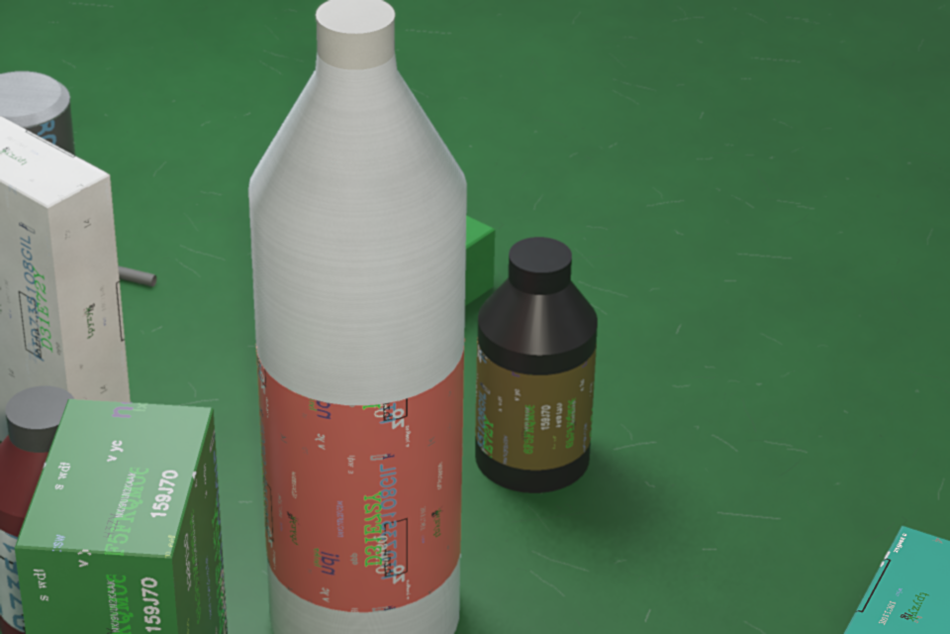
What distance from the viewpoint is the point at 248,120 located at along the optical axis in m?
1.418

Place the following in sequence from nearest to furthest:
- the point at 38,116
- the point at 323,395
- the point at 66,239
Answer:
the point at 323,395, the point at 66,239, the point at 38,116

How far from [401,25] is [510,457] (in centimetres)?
47.6

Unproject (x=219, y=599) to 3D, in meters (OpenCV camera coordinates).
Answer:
(-0.108, 0.120, 0.976)

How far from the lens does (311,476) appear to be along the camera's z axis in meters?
0.968

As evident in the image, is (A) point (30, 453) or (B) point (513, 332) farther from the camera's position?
(B) point (513, 332)

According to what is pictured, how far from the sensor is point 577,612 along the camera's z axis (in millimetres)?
1068

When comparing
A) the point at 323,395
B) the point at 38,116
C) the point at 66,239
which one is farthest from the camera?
the point at 38,116

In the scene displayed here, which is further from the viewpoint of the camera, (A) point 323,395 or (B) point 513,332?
(B) point 513,332

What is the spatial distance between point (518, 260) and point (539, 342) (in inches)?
1.58

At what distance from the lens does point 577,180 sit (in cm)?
136.8

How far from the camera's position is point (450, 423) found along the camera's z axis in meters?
0.975

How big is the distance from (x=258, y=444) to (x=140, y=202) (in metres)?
0.237

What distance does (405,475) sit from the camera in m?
0.968

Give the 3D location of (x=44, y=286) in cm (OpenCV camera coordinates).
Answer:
(-19.9, -1.4, 106.5)

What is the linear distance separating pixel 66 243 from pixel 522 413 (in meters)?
0.231

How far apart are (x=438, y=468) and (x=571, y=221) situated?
1.244ft

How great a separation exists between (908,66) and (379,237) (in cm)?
68.3

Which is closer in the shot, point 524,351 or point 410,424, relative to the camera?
point 410,424

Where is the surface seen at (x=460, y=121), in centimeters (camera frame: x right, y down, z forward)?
(-0.9, -12.1, 142.1)

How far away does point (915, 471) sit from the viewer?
3.789 feet

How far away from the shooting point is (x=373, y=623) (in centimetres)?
101.2

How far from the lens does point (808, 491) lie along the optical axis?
114.0cm
